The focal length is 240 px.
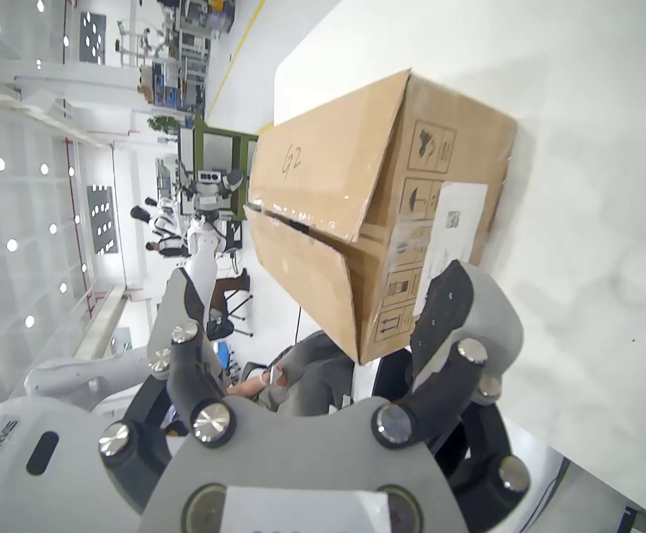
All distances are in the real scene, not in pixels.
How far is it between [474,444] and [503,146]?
261 mm

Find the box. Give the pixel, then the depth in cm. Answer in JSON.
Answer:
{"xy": [354, 202], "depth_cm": 20.0}

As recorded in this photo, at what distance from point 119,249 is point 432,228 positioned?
6.810 metres

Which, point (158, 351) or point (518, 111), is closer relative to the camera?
point (158, 351)

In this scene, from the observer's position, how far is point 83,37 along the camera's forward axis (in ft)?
12.640

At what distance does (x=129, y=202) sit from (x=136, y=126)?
1.638m

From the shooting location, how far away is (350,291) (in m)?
0.221

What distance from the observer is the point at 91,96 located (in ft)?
13.634

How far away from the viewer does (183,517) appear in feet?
0.136

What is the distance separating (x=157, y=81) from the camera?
4191mm

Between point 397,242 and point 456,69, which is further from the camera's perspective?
point 456,69

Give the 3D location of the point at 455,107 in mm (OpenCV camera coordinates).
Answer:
(109, -117, 176)

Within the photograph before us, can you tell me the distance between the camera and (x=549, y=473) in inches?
17.04

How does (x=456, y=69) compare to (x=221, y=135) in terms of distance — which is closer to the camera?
(x=456, y=69)

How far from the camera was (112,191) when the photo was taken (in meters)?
5.151

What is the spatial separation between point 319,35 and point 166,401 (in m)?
0.705

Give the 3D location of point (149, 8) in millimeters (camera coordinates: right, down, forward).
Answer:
(-2877, -4409, 3739)

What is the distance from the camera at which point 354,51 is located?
16.42 inches
